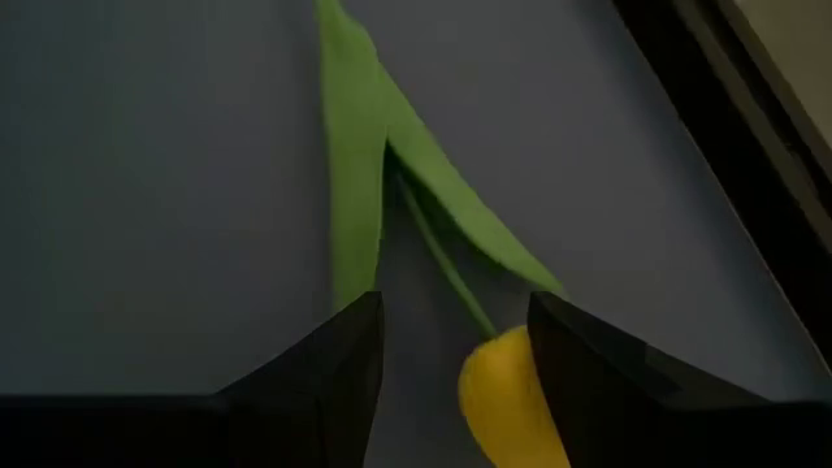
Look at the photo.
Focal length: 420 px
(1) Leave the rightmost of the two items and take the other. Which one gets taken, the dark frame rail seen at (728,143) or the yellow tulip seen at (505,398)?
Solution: The yellow tulip
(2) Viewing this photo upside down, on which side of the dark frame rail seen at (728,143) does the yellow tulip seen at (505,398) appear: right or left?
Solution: Right
